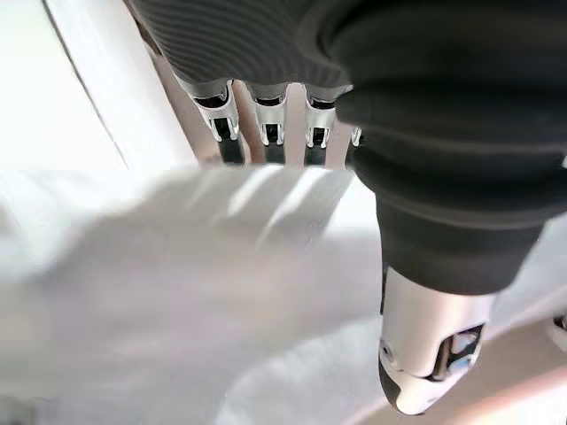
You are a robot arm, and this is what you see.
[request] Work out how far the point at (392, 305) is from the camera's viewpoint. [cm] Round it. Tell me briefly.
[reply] Depth: 8 centimeters.
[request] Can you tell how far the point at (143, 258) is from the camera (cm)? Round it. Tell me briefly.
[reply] About 14 centimeters from the camera.
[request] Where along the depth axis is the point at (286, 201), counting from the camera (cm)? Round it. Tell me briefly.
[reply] 14 centimeters or so.
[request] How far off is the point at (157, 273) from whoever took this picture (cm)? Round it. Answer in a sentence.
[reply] It's about 14 centimeters away.
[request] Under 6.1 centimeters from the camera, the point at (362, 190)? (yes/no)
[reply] no
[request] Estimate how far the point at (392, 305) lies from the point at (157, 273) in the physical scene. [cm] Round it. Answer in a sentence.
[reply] My estimate is 12 centimeters.
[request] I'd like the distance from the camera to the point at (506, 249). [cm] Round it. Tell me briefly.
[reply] Roughly 6 centimeters from the viewpoint.
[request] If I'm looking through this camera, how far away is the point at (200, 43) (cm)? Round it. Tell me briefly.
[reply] Maybe 8 centimeters.
